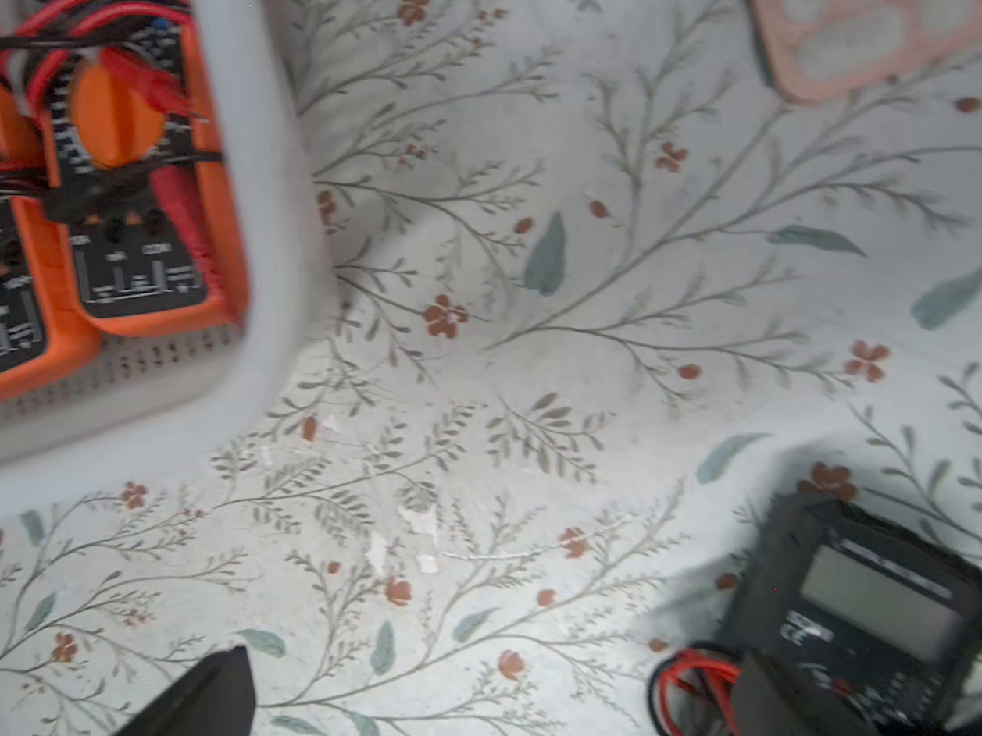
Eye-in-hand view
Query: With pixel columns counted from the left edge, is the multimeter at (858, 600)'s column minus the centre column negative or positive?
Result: positive
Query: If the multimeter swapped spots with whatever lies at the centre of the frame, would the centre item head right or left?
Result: right
